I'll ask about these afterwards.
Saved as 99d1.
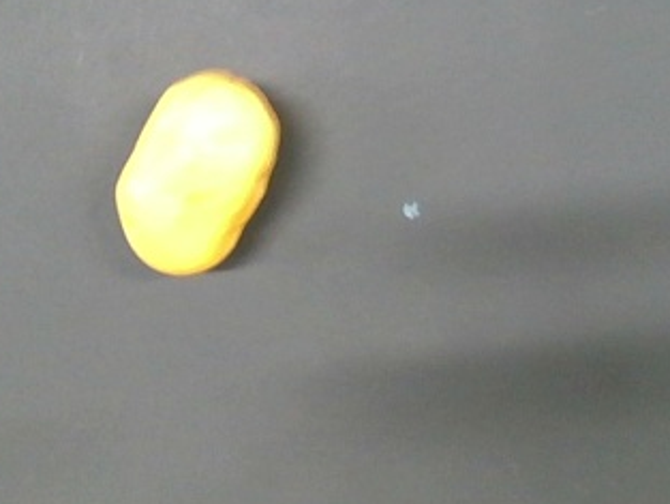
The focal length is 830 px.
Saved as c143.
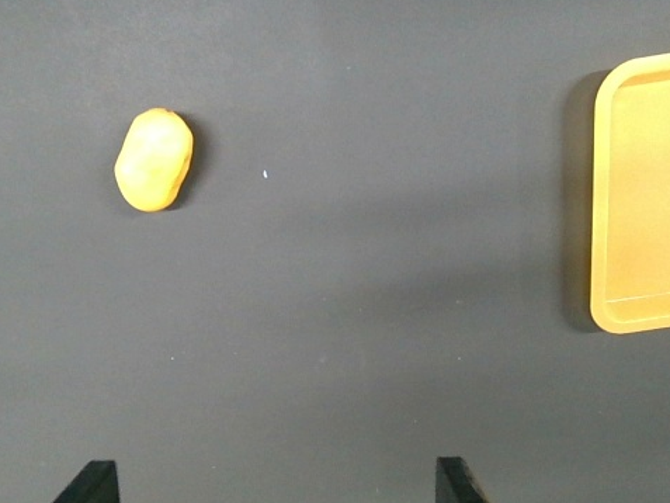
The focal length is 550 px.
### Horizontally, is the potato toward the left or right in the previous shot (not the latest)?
left

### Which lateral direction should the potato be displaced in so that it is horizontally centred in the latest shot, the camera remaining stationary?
right

